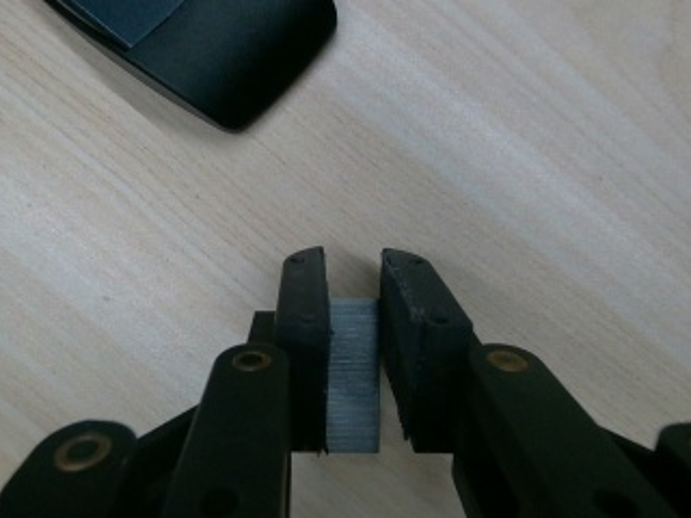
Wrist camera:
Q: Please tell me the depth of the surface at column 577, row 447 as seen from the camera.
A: 0.057 m
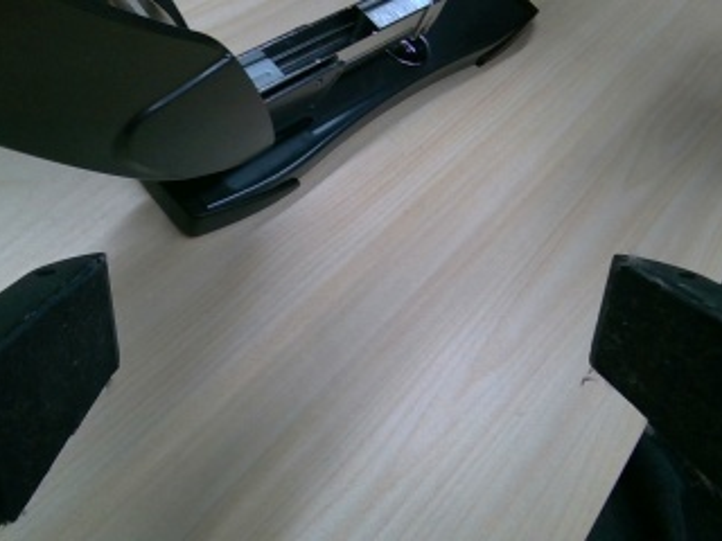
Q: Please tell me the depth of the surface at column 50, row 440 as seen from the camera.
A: 0.069 m
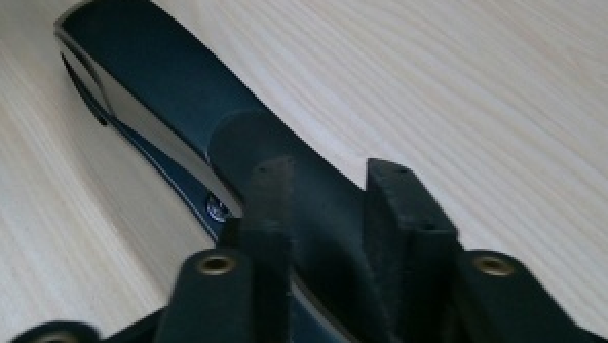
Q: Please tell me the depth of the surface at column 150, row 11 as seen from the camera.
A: 0.188 m
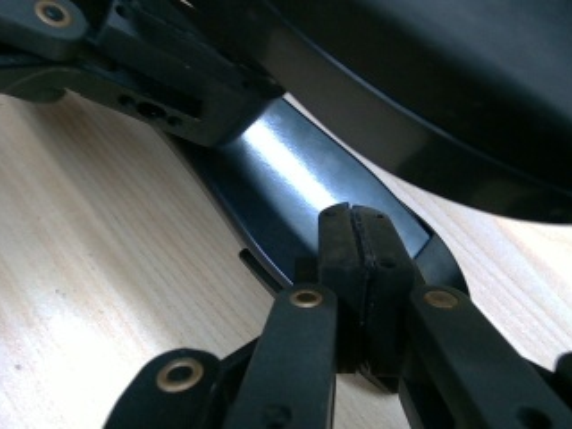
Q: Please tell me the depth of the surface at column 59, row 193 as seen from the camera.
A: 0.135 m
